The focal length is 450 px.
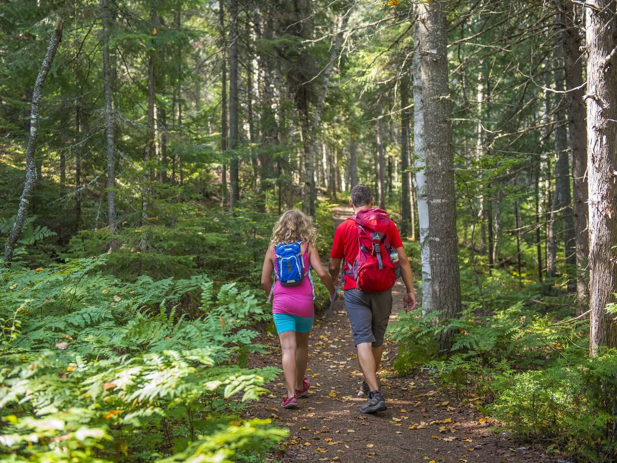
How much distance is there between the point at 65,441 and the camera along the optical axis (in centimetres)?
211

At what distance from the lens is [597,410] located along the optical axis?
3586mm

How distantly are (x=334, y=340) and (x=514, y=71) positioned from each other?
6673 millimetres

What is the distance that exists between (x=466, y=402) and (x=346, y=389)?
1450mm

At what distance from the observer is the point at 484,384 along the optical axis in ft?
16.5

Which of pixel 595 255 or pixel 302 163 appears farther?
pixel 302 163

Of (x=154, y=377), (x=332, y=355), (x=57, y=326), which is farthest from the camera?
(x=332, y=355)

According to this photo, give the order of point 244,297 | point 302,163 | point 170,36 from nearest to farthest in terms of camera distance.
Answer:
point 244,297, point 170,36, point 302,163

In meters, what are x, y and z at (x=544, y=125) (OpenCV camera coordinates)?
(3.47, -1.56, 6.82)

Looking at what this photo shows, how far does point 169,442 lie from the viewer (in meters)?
3.28

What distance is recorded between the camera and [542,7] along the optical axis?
6.10 m

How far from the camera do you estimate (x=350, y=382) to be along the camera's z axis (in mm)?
6085

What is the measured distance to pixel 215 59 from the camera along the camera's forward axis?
1587 cm

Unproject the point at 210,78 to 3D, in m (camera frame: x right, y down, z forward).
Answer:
(-3.71, -5.77, 16.99)

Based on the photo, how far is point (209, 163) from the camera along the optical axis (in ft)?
36.6

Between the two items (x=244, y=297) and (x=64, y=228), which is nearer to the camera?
(x=244, y=297)

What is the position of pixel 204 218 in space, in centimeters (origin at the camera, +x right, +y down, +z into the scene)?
(-193, -25, 837)

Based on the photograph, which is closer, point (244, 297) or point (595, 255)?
point (244, 297)

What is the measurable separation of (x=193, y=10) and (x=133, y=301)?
1826 centimetres

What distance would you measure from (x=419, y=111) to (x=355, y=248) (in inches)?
152

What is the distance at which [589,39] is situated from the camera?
468cm

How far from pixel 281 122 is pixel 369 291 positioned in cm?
1152

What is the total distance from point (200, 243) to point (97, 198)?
30.1 ft
